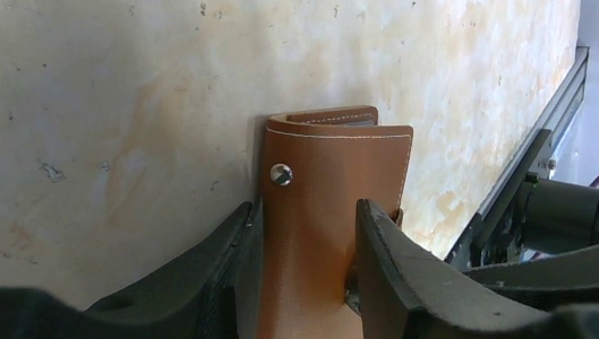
Is the camera closer to the surface at (3, 63) than to the surface at (528, 78)? Return a boolean. Answer: true
Is the camera closer to the surface at (222, 316) than to the surface at (306, 19)? Return a boolean. Answer: true
Is the camera closer to the surface at (342, 329) than to the surface at (493, 268)? Return a boolean. Answer: false
distance camera the surface at (267, 322) Answer: ~16.2 centimetres
